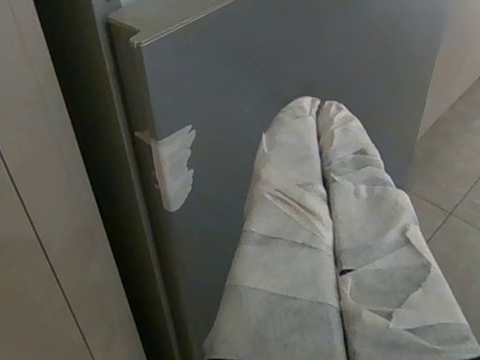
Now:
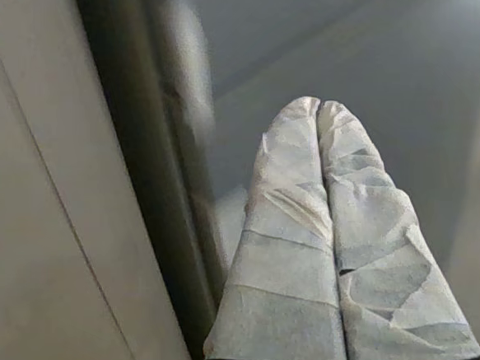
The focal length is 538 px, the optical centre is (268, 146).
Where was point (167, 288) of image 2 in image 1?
[111, 236]
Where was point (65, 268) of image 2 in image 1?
[0, 204]
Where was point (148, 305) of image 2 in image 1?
[90, 251]
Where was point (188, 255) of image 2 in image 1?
[135, 200]
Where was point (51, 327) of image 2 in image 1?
out of view
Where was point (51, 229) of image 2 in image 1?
out of view
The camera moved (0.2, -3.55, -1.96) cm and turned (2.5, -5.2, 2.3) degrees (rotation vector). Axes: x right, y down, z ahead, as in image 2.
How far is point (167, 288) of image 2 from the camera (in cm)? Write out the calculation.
Same point in image 1: (111, 236)
Lens distortion: small
Corrected for the turn = (111, 236) rotated by (-2.5, 5.2, -2.3) degrees = (166, 263)
Shift in y = 263 − 288 = -25 px
Pixels from centre = 263 − 146 = 117 px
Depth = (focal length × move down − pixels from centre × move ahead) / shift = (538 × (-3.55) − 117 × (-1.96)) / (-25) = (-1909.9 − (-229.32)) / (-25) = -1680.58 / (-25) = 67.2 cm
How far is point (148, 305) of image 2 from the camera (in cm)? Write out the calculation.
Same point in image 1: (90, 251)
Lens distortion: small
Corrected for the turn = (90, 251) rotated by (-2.5, 5.2, -2.3) degrees = (146, 279)
Shift in y = 279 − 305 = -26 px
Pixels from centre = 279 − 146 = 133 px
Depth = (focal length × move down − pixels from centre × move ahead) / shift = (538 × (-3.55) − 133 × (-1.96)) / (-26) = (-1909.9 − (-260.68)) / (-26) = -1649.22 / (-26) = 63.4 cm
